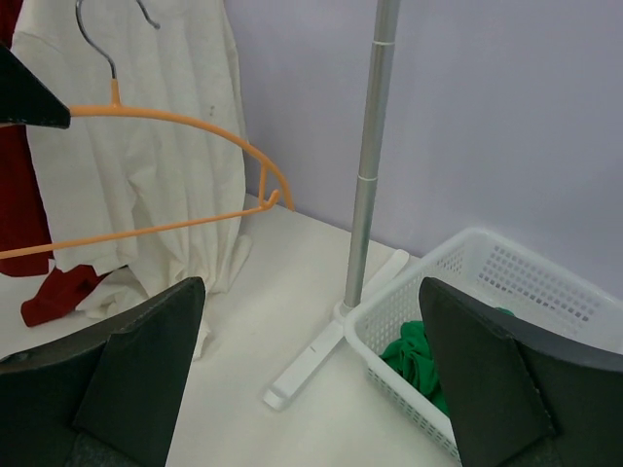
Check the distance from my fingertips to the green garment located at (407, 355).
12.4 in
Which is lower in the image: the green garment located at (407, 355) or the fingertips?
the green garment located at (407, 355)
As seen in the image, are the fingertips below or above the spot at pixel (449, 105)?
below
